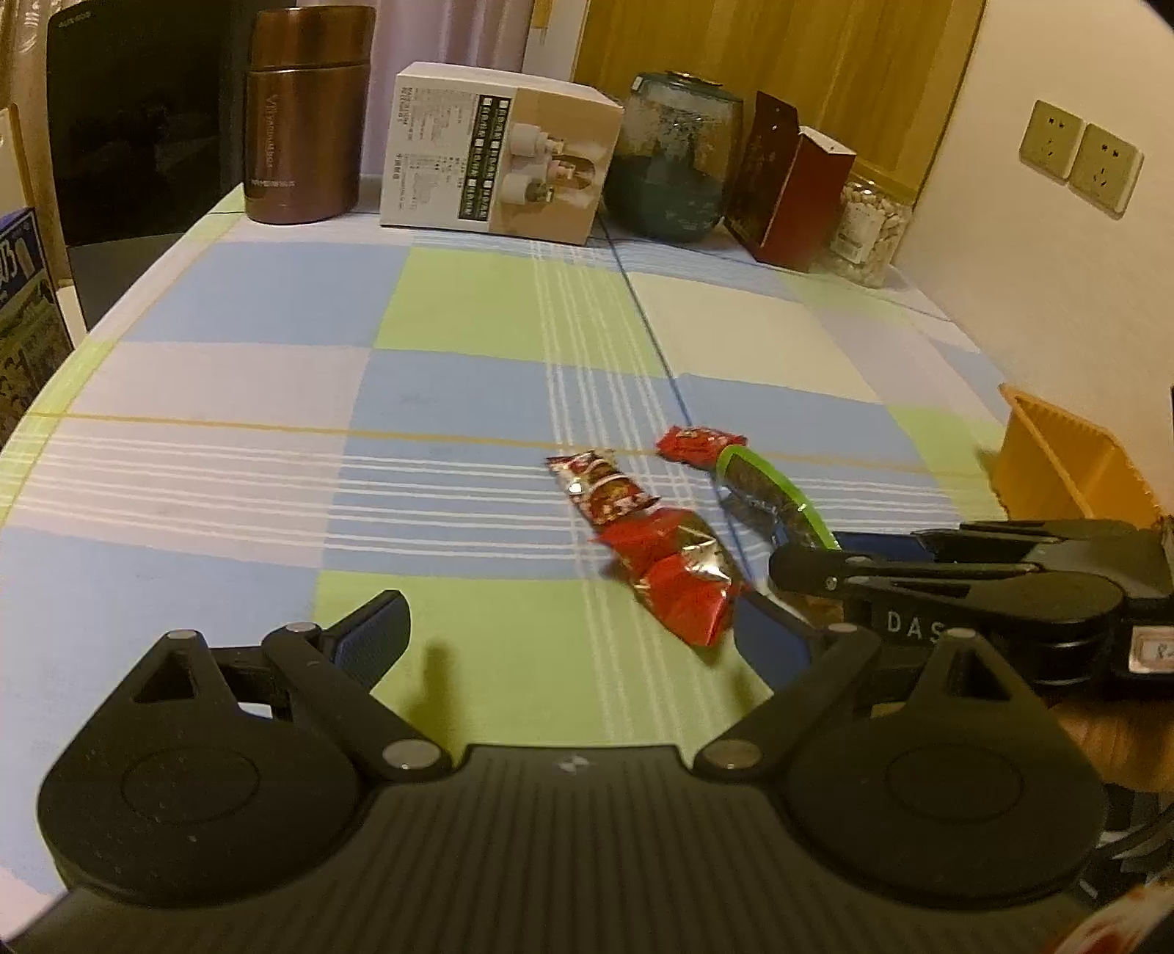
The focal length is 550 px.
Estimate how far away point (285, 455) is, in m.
0.219
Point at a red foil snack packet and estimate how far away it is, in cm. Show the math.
Position in the image: (605, 494)
Endpoints: (579, 509), (614, 464)
Span in the image = √((614 − 579)² + (509 − 464)²) = 57 px
Actual span ≈ 2.4 cm
Depth = focal length × actual span ÷ span in the image = 550 × 2.4 ÷ 57 = 23.2 cm
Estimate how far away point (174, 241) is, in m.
0.546
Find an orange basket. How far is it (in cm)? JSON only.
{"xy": [1029, 478], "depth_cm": 26.6}
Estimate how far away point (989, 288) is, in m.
0.496
